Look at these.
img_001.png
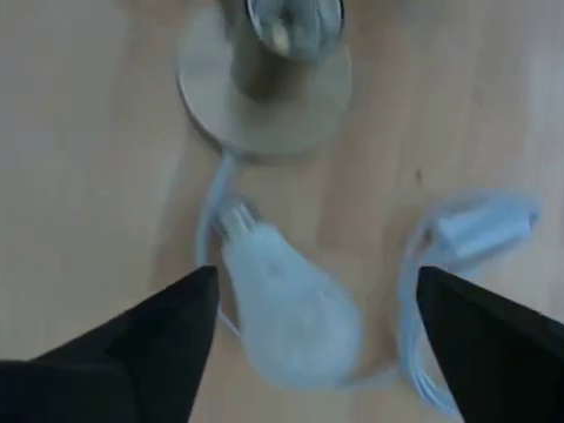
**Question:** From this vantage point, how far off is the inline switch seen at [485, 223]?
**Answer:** 0.238 metres

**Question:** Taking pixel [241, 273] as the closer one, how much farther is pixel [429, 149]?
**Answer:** 0.045 metres

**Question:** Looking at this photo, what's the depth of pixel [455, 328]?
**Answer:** 0.086 metres

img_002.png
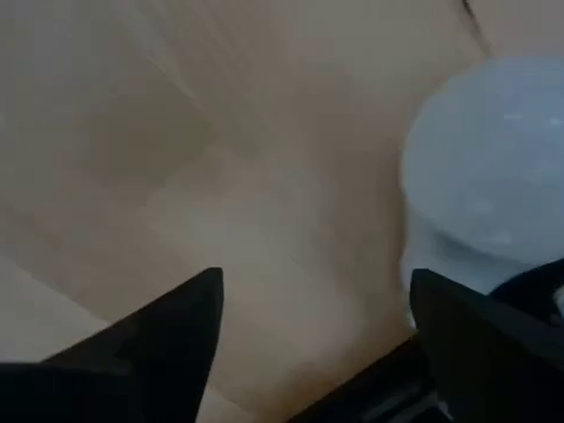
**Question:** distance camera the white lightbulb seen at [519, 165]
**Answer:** 0.130 metres

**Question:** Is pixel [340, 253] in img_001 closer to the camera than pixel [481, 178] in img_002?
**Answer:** nope

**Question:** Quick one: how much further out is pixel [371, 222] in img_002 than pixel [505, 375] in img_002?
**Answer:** 0.080 metres

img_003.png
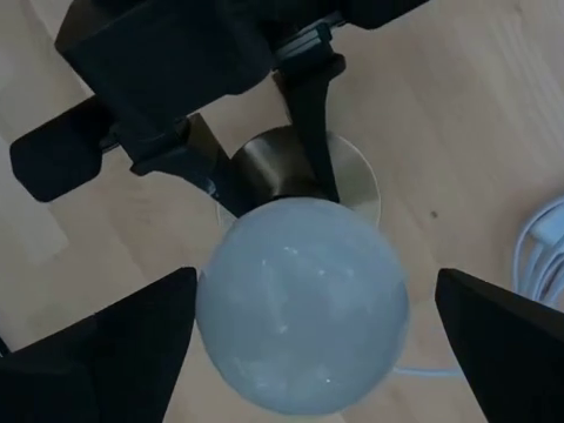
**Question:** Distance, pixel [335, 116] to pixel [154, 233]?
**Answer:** 0.175 metres

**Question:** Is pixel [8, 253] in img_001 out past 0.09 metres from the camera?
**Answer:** yep

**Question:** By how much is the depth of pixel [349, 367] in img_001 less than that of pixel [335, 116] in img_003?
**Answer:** 0.063 metres

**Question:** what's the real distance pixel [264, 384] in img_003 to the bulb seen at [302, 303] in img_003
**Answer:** 0.025 metres

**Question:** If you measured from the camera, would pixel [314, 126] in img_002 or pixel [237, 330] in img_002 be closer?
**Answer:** pixel [314, 126] in img_002

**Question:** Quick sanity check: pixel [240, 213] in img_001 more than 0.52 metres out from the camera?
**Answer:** nope

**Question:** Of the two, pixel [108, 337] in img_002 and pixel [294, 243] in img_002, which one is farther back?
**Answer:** pixel [294, 243] in img_002

